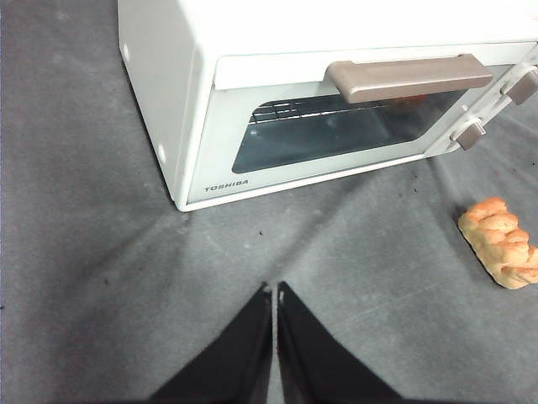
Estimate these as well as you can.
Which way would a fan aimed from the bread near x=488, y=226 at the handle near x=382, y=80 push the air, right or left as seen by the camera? Left.
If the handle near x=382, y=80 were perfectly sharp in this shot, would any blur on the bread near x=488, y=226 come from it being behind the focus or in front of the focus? Behind the focus.
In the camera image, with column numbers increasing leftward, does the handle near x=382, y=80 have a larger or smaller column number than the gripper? Smaller.
